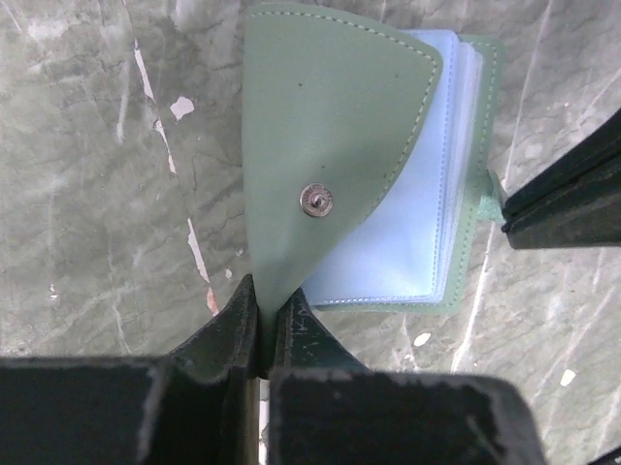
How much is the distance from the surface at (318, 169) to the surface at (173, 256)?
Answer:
6.6 cm
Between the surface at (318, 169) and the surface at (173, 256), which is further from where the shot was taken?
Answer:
The surface at (173, 256)
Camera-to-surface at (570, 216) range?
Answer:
11.4 cm
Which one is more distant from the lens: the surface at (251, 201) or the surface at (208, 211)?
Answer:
The surface at (208, 211)
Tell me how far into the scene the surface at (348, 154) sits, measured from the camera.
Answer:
11.5 cm
